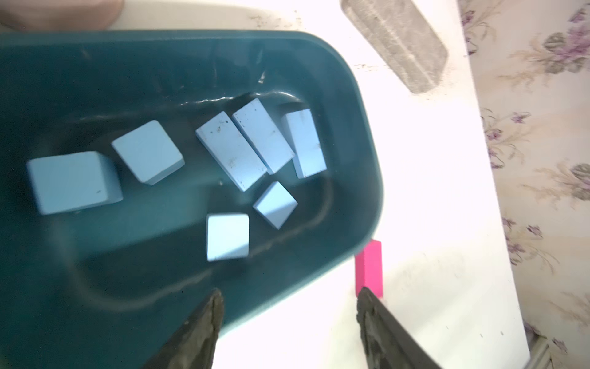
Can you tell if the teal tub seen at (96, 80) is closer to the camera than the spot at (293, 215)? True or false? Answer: true
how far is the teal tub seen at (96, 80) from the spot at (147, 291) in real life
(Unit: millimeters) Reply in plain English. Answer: Straight-line distance, the spot at (147, 291) to the teal tub seen at (96, 80): 138 mm.
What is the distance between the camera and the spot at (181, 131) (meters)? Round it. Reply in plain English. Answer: From where the picture was taken, the spot at (181, 131) is about 0.17 m away.
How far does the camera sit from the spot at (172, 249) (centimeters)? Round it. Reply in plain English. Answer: From where the picture was taken, the spot at (172, 249) is about 16 cm away.
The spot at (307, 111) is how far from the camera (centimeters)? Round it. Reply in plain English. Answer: Relative to the camera, the spot at (307, 111) sits at a depth of 21 cm.
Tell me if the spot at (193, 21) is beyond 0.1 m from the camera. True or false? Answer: true
